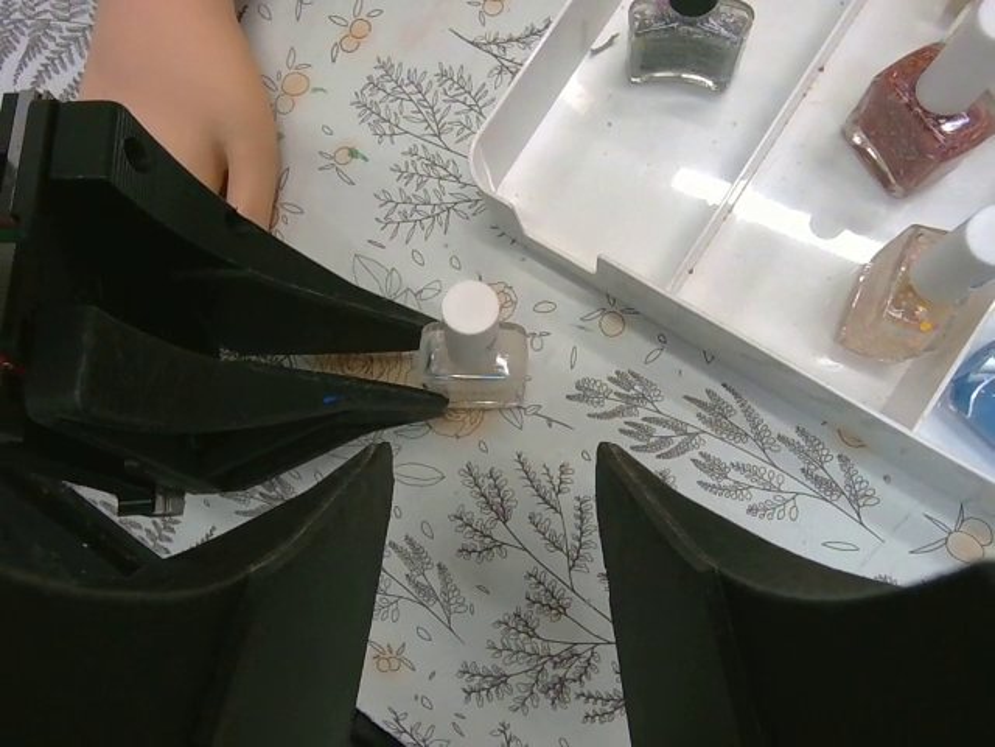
- camera frame (x right, y down, z forward): where is the small polish bottle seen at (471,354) relative to the fingertip point, in cm?
= (-0.6, -2.7, 2.6)
